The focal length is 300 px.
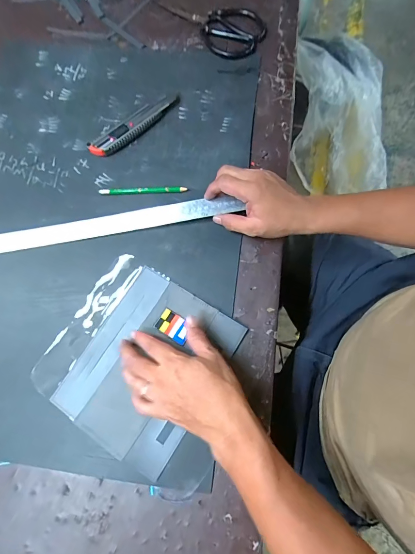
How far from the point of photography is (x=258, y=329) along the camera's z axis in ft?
1.37

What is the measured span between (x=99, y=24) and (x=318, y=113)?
0.91m

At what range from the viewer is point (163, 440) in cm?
39.0

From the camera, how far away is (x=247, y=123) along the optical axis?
49.4 cm

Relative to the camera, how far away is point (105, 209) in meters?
0.48

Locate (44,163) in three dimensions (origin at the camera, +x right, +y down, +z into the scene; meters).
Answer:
(-0.267, -0.187, 0.518)

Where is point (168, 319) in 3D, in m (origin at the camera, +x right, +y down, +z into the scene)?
(-0.053, 0.060, 0.430)

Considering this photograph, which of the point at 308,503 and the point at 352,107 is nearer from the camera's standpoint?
the point at 308,503

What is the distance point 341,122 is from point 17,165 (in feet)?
3.91

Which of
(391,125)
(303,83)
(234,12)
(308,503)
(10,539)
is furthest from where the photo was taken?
(391,125)

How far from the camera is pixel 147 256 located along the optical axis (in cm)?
45.4

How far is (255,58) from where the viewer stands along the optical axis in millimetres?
527

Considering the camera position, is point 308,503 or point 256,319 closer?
point 308,503

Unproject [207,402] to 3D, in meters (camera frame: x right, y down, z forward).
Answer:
(0.001, 0.132, 0.321)

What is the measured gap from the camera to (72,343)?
17.23 inches

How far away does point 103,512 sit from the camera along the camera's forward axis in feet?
1.24

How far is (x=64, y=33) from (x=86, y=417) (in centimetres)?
68.2

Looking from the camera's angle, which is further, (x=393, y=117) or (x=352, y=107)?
(x=393, y=117)

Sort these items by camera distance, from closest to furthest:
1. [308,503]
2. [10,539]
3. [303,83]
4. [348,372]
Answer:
[308,503] < [348,372] < [10,539] < [303,83]

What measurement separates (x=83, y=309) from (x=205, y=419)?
243 mm

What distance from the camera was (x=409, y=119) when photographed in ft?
4.46

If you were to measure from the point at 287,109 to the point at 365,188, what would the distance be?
90.5 centimetres

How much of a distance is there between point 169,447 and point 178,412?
85mm
